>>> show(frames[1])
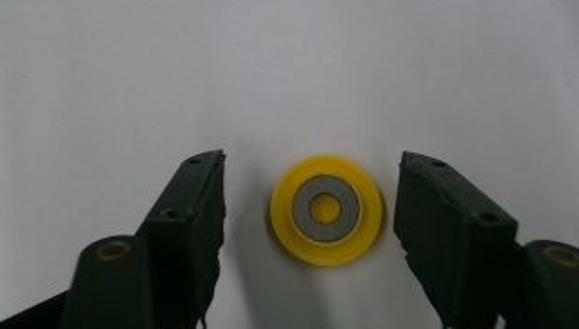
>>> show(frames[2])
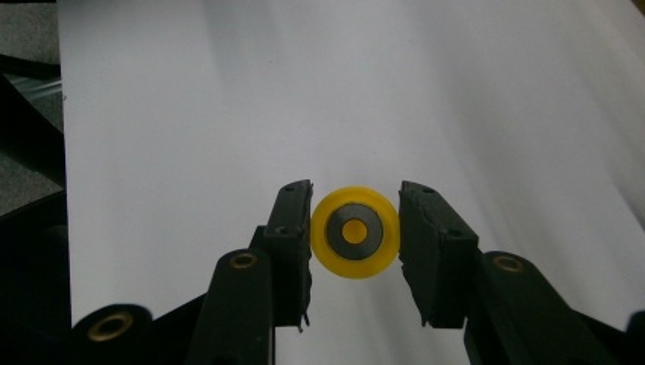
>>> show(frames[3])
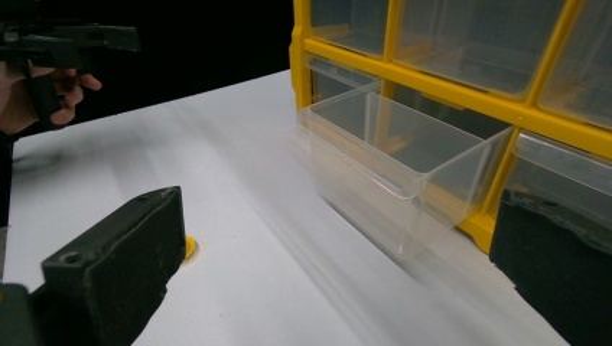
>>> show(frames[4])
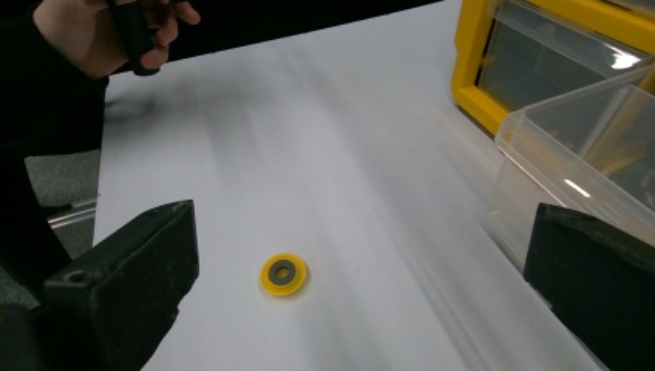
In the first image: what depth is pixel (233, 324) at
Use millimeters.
Depth: 110mm.

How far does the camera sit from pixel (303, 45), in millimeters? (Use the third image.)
I'd say 361mm.

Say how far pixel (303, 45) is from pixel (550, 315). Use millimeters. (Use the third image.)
Around 347mm.

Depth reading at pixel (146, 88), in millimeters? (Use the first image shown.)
It's about 126mm away.

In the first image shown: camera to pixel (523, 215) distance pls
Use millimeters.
It's roughly 112mm from the lens.

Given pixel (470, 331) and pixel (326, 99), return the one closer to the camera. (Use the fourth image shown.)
Pixel (470, 331) is closer to the camera.

